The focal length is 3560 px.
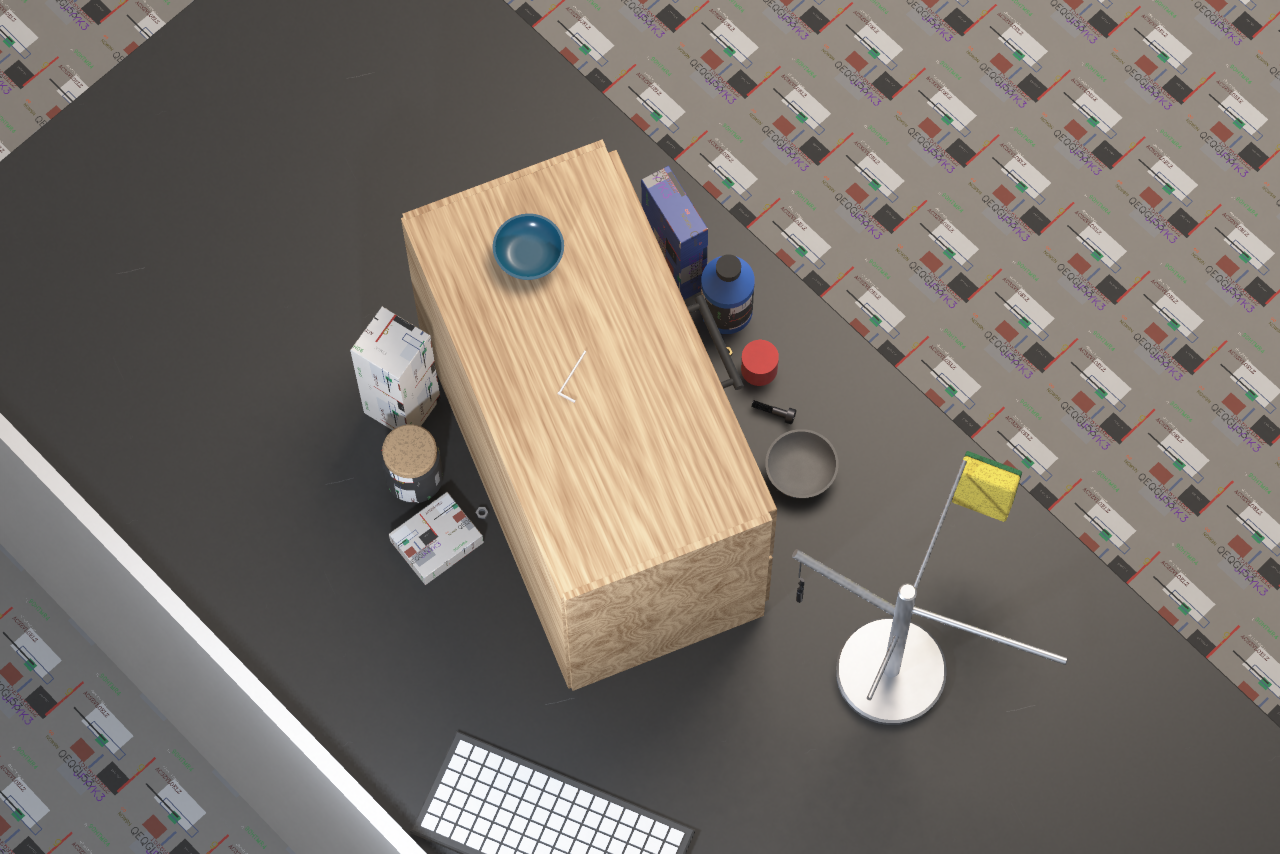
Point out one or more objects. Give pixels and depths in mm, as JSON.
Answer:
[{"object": "bowl", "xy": [801, 463], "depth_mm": 4256}, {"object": "bolt", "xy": [776, 411], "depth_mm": 4269}]

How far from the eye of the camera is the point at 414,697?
13.649ft

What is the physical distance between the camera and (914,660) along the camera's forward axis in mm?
4158

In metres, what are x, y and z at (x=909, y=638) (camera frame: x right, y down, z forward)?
(0.316, 0.248, 4.168)

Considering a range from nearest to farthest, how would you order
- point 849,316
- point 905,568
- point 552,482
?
point 552,482, point 905,568, point 849,316

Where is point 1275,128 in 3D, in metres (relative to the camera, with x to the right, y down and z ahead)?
(0.925, -0.435, 5.179)

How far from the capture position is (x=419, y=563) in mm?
4189

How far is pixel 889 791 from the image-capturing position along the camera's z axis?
13.507ft

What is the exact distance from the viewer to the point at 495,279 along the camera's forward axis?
156.44 inches

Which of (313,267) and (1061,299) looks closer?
(313,267)

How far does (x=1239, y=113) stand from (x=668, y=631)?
1.542 metres

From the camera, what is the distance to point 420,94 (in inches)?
174.64

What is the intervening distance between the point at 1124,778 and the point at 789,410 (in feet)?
1.938

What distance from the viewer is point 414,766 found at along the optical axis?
13.552 feet

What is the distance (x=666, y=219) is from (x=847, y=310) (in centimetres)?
94.5

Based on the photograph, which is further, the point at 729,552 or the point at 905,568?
the point at 905,568

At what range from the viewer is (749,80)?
521.1 cm

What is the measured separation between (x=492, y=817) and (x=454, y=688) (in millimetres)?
167
